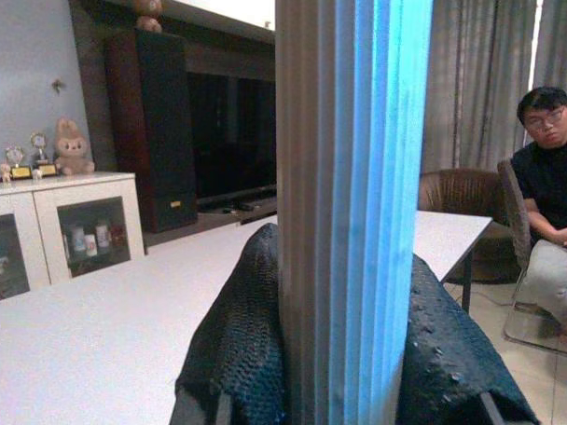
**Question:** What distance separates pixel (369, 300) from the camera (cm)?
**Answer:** I'd say 5.7 centimetres.

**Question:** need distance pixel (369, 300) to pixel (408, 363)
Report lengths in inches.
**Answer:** Straight line: 0.5 inches.

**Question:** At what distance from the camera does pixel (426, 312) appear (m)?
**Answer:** It's roughly 0.064 metres from the lens.

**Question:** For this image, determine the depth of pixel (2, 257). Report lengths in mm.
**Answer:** 1102 millimetres or so.

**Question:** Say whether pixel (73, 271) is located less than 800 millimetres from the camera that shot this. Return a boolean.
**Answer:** False

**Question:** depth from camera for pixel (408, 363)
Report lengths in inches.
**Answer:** Around 2.4 inches.

